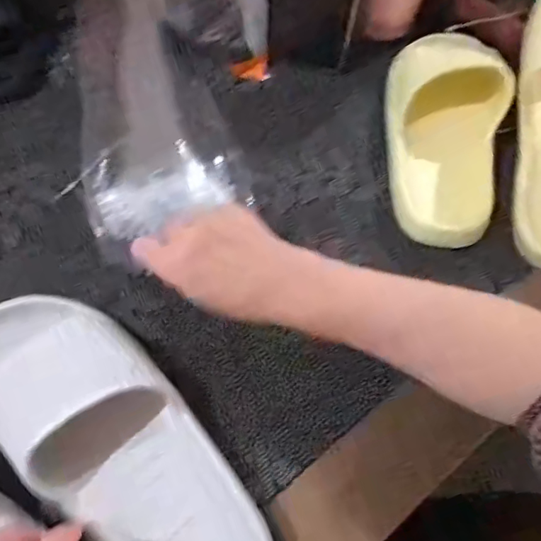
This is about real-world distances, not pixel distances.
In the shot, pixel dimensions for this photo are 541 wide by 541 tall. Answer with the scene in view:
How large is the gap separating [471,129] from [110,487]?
1.342 ft

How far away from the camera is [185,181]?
17.90 inches

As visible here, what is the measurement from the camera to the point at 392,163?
481 millimetres

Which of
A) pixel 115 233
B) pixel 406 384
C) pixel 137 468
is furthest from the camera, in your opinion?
pixel 115 233

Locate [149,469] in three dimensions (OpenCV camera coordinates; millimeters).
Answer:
(-76, 126, 328)

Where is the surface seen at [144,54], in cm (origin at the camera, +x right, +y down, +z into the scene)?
(-12.3, -21.0, 52.9)

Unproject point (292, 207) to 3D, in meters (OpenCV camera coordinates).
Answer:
(0.018, -0.054, 0.469)

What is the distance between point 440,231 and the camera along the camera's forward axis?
0.447 meters

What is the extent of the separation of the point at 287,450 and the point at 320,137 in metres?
0.295

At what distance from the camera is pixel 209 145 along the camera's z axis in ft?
1.605

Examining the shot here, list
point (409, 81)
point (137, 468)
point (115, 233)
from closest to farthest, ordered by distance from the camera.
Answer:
point (137, 468) → point (115, 233) → point (409, 81)

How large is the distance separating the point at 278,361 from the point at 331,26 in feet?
1.156

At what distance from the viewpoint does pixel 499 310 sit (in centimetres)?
36.1

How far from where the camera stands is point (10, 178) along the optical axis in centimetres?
46.5

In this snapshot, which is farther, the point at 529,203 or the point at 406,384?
the point at 529,203

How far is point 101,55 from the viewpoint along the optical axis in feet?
1.755

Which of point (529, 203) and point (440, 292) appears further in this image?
point (529, 203)

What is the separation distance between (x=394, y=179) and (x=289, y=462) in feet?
0.844

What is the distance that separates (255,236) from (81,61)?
29.7 centimetres

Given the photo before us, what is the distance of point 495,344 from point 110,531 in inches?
10.69

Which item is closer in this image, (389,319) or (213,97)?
(389,319)

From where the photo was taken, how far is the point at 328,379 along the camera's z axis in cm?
38.8

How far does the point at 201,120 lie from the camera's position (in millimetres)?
505
